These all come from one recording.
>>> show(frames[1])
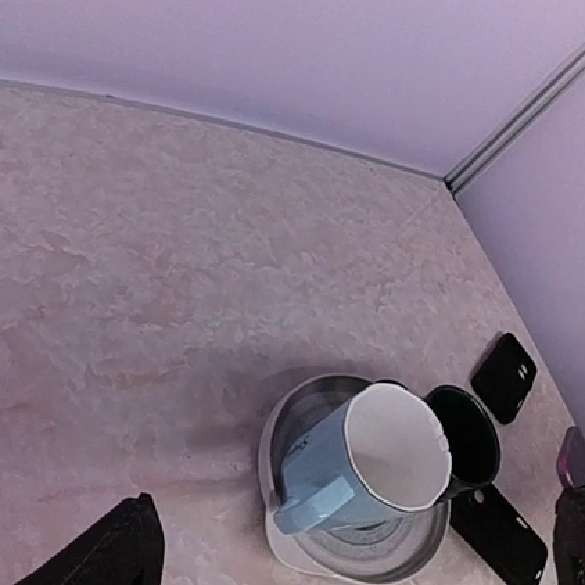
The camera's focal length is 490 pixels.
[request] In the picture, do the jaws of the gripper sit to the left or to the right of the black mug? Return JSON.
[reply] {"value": "left"}
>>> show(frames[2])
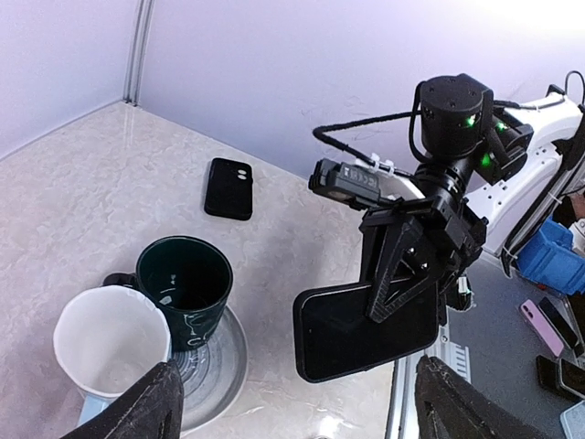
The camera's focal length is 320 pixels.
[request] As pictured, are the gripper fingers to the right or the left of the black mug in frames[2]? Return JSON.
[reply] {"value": "right"}
